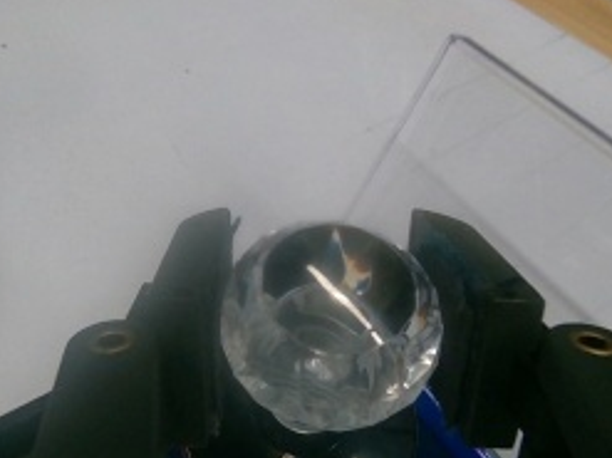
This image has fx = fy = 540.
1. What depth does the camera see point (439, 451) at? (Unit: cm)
15.0 centimeters.
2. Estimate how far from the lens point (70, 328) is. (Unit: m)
0.179 meters.
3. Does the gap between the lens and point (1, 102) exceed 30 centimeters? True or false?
False.
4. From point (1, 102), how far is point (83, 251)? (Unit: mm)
99 millimeters.
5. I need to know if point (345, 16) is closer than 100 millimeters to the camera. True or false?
False.
